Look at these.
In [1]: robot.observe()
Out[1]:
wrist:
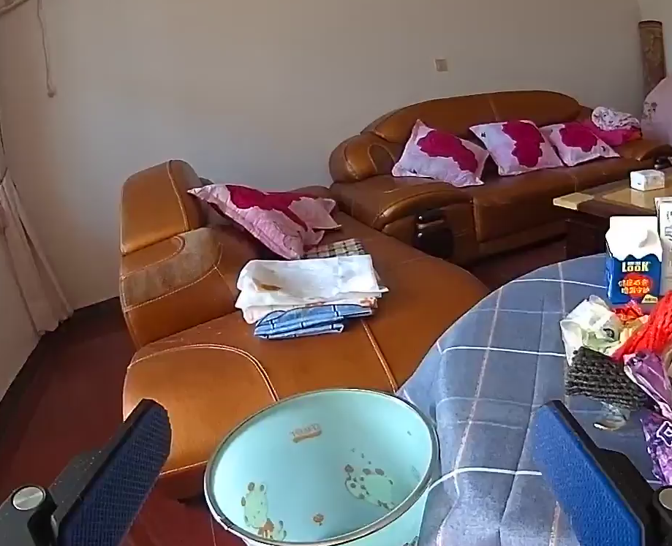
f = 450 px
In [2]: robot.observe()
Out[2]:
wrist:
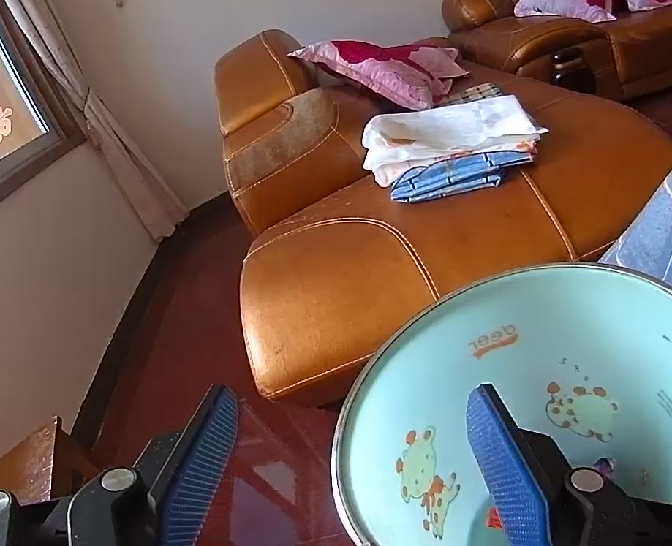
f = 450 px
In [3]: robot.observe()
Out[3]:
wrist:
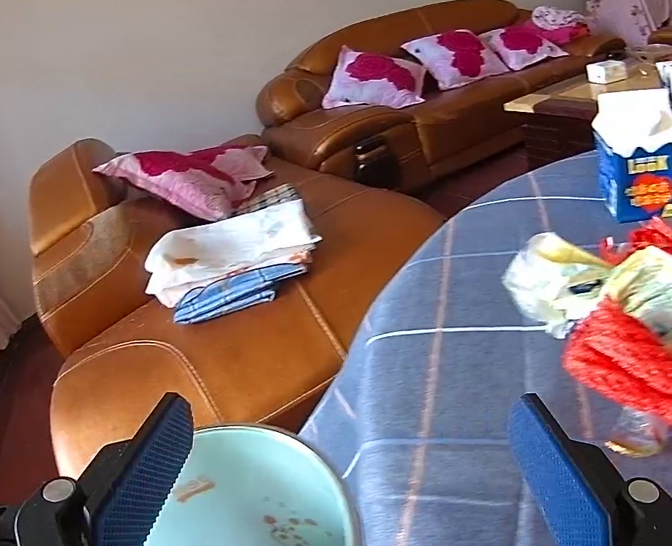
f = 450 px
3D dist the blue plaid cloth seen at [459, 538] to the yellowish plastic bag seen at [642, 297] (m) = 0.15
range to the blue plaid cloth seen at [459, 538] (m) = 0.17
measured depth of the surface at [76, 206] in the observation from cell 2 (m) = 1.84
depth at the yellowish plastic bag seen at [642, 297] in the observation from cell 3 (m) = 0.20
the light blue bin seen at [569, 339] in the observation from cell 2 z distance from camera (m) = 0.29
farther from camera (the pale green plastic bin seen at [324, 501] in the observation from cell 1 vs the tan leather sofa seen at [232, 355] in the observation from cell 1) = tan leather sofa
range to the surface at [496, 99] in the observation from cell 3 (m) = 1.98
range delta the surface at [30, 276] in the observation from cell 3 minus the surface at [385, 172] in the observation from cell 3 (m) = 0.30
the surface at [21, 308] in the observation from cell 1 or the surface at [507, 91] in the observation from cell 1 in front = surface at [21, 308] in the observation from cell 1
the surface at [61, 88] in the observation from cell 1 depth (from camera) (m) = 2.19
